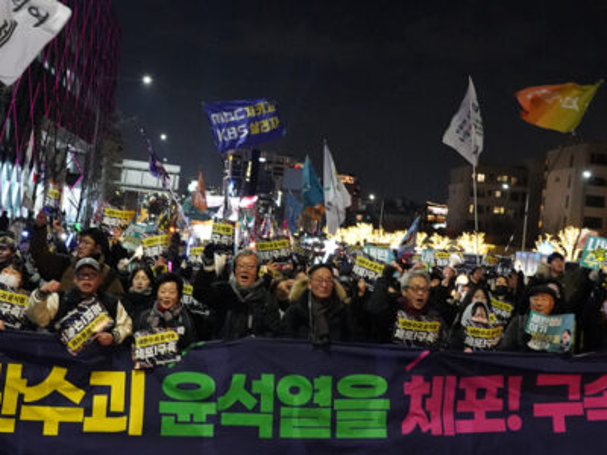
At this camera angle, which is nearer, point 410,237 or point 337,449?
point 337,449

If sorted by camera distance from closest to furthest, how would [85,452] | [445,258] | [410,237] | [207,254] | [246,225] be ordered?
[85,452] → [207,254] → [445,258] → [410,237] → [246,225]

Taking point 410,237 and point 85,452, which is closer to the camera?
point 85,452

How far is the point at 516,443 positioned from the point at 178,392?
261 cm

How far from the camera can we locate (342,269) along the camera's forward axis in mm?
17350

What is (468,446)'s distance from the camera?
216 inches

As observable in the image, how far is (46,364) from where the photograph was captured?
527cm

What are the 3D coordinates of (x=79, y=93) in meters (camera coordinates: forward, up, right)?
(56.08, 10.45, -17.42)

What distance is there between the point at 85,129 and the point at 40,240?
5633 cm

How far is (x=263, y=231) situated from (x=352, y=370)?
2641 centimetres

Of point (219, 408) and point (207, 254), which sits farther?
point (207, 254)

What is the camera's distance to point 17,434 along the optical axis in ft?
16.8

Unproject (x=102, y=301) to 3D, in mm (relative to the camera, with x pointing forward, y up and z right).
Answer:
(5627, -575, -1570)

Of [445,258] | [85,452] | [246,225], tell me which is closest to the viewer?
[85,452]

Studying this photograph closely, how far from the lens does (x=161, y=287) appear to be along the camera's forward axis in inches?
222

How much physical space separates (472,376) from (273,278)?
294cm

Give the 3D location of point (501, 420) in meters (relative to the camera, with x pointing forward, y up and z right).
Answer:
(5.57, -1.49, 1.52)

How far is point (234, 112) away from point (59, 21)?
249 inches

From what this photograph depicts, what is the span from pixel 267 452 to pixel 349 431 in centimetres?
63

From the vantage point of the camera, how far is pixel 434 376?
5573mm

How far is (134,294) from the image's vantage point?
6.42 m

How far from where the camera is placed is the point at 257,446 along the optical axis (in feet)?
17.4

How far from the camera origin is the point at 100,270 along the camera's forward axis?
6270 millimetres
